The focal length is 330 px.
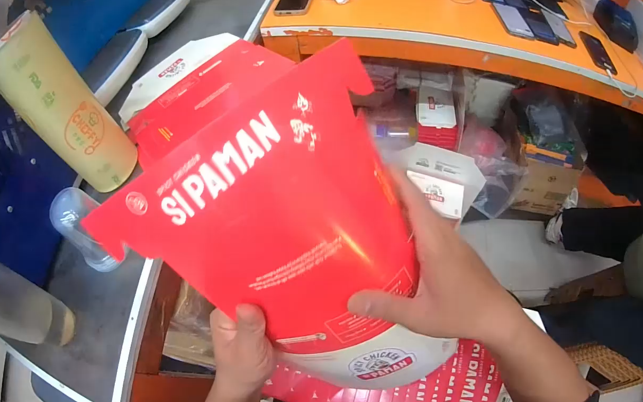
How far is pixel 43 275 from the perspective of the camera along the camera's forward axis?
15.33 inches

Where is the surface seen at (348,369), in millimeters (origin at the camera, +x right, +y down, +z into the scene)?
(29, 178, 313)

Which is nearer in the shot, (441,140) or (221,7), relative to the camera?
(221,7)

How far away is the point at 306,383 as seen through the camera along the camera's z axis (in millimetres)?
421

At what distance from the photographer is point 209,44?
61.0 cm

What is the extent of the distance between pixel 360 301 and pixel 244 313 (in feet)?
0.297

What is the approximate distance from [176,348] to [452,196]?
813 mm

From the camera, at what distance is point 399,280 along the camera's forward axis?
26.5cm

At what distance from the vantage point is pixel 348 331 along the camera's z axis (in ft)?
0.884

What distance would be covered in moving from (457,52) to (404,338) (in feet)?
1.952

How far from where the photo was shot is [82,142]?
36.5 centimetres

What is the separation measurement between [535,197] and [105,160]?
1239 millimetres

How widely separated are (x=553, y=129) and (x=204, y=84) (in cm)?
118.0

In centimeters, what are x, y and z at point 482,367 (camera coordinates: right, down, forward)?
(21.4, 21.9, 35.3)

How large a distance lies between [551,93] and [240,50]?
1119 millimetres

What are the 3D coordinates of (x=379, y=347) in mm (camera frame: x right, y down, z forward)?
(56, 139, 287)

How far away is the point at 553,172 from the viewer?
91.0 centimetres

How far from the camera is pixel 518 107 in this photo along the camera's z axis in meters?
1.049

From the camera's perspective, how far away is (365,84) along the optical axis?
0.790 ft
